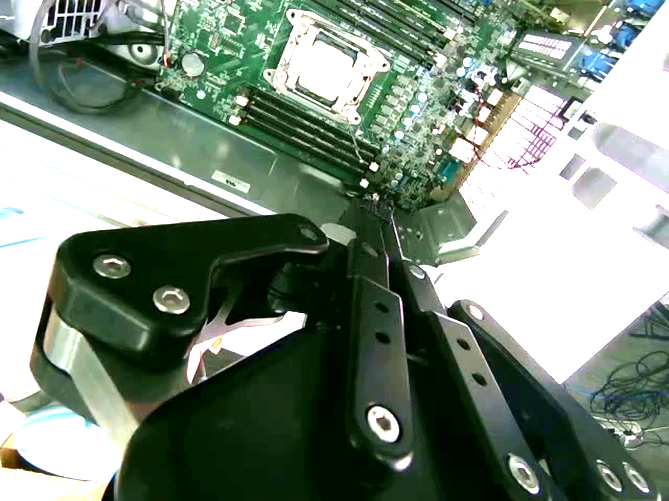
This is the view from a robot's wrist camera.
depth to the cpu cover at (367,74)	0.383 m.
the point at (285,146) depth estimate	0.424 m.
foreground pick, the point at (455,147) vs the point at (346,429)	The point at (346,429).
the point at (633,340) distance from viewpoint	1.665 m.
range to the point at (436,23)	0.360 m.
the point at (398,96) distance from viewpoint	0.394 m.
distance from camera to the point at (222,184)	0.313 m.
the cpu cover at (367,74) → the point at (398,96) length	0.037 m.
